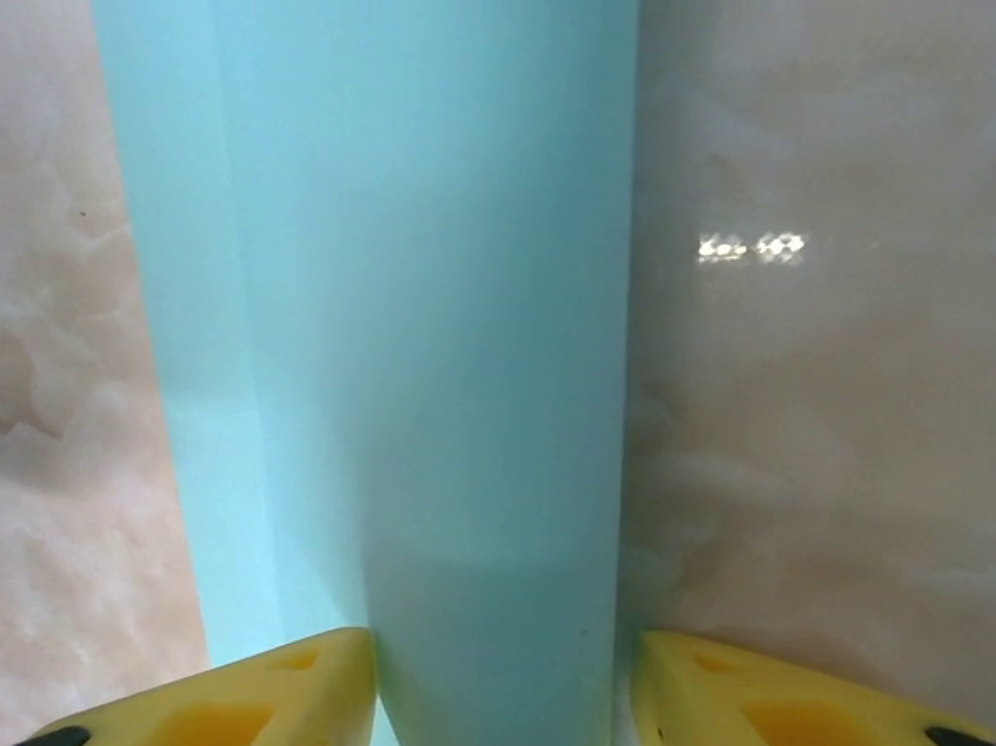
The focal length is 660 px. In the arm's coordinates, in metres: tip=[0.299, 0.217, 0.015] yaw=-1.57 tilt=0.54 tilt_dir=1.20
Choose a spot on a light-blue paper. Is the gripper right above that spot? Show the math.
Light-blue paper: at (379, 188)
Going straight down, the gripper lands at: (509, 658)
Error right in the image ≈ -0.018 m
Error up in the image ≈ 0.064 m
Image right, in the arm's axes = (cos(yaw), sin(yaw)) = (cos(-1.57), sin(-1.57)) = (0.001, -1.000)
Image up, in the arm's axes = (-sin(yaw), cos(yaw)) = (1.000, 0.001)
Move = error right × image right + error up × image up = -0.018 × (0.001, -1.000) + 0.064 × (1.000, 0.001) = (0.064, 0.018) m
Target = tip + move = (0.299, 0.217) + (0.064, 0.018) = (0.363, 0.235) m
Length of the move = √(0.064² + 0.018²) = 0.066 m
Lined up (within 0.02 m)? 0.066 ≥ 0.02, so no
